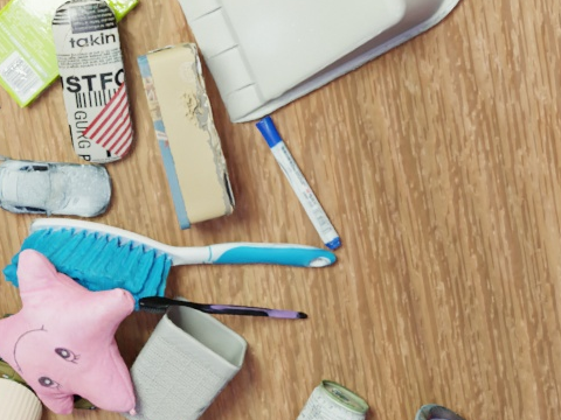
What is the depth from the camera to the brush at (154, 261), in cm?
105.6
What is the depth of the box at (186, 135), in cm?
102.2
